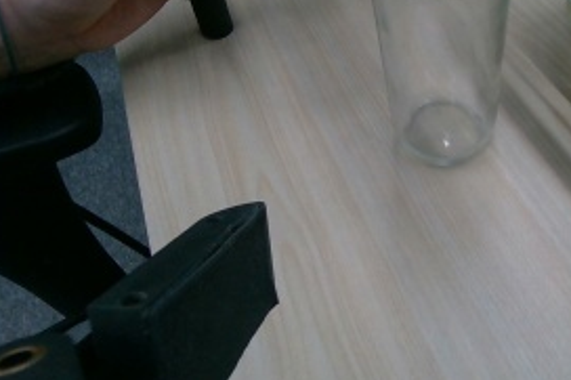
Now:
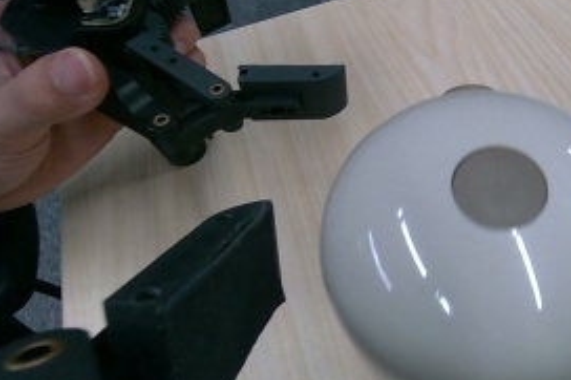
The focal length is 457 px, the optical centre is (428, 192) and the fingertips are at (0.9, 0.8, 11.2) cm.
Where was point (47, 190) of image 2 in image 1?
[117, 37]
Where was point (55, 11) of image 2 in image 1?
out of view
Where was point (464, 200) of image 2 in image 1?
out of view
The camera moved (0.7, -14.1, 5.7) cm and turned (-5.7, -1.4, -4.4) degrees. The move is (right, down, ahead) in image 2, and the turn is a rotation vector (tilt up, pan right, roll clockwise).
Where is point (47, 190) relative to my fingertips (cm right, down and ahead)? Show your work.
In image 1: (117, 37)
Lens distortion: small
With the camera's turn undone = (117, 37) rotated by (5.7, 1.4, 4.4) degrees = (135, -37)
Disparity in y = -37 − 190 = -227 px
Pixels from centre = -37 − 192 = -229 px
Depth = (focal length × move down − pixels from centre × move ahead) ÷ disparity = (457 × (-14.1) − (-229) × 5.7) ÷ (-227) = (-6443.7 − (-1305.3)) ÷ (-227) = -5138.4 ÷ (-227) = 22.6 cm
Right of the camera ≈ -19.1 cm
Down from the camera ≈ -0.1 cm
Offset = (right, down, depth) − fingertips = (-19.1, -0.1, 22.6) − (0.9, 0.8, 11.2) = (-20.0, -0.9, 11.4) cm
Is that point where the fingertips would close? no
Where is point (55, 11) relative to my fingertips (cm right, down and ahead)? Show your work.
In image 1: out of view, so can't triangulate
Estimated depth ≈ 17.3 cm
Right of the camera ≈ -14.3 cm
Down from the camera ≈ -6.9 cm
Offset = (right, down, depth) − fingertips = (-14.3, -6.9, 17.3) − (0.9, 0.8, 11.2) = (-15.2, -7.7, 6.1) cm
Is that point where the fingertips would close? no
